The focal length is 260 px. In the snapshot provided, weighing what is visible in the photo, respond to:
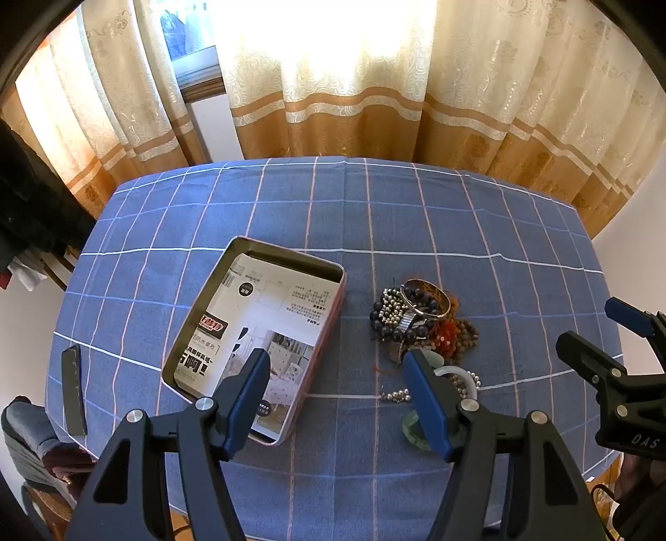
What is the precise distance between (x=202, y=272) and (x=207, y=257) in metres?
0.025

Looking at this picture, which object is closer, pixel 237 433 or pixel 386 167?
pixel 237 433

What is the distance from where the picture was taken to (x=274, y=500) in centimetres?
19.9

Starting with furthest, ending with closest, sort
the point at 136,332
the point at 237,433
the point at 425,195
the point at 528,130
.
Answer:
the point at 528,130, the point at 425,195, the point at 136,332, the point at 237,433

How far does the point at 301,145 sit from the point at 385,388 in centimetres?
67.4

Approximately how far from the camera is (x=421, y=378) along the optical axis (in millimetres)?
91

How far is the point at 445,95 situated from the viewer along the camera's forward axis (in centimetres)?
51.8

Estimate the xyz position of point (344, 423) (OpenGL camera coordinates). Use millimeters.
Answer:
(9, -144, -242)

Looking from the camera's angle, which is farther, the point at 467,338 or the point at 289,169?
the point at 289,169

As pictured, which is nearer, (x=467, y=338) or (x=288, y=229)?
(x=467, y=338)

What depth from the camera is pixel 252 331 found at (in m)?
0.289

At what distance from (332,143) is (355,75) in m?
0.239

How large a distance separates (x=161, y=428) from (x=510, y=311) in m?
0.377

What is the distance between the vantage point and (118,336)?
0.911 ft

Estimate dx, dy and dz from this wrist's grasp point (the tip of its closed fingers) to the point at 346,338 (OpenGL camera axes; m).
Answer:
(0.013, -0.025, -0.156)

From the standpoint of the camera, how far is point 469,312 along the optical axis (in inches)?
11.61

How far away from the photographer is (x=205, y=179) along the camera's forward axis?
0.407m

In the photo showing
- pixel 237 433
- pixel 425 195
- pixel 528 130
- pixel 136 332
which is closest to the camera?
pixel 237 433

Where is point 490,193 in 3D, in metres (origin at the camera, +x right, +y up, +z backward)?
(0.288, 0.173, -0.391)

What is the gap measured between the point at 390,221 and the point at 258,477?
37.4 centimetres

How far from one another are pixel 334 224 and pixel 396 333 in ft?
0.591

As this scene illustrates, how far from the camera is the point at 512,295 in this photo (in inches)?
11.93

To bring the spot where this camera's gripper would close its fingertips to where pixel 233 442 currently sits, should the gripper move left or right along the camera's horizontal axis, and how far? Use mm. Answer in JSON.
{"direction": "left", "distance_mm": 31}

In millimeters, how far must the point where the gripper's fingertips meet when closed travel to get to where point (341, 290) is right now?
145

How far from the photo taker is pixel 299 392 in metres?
0.221

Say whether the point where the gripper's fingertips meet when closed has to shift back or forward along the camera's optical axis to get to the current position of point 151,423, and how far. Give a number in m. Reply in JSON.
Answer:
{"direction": "back", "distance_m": 0.069}

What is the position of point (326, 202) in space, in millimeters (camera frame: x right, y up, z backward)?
(-13, 128, -376)
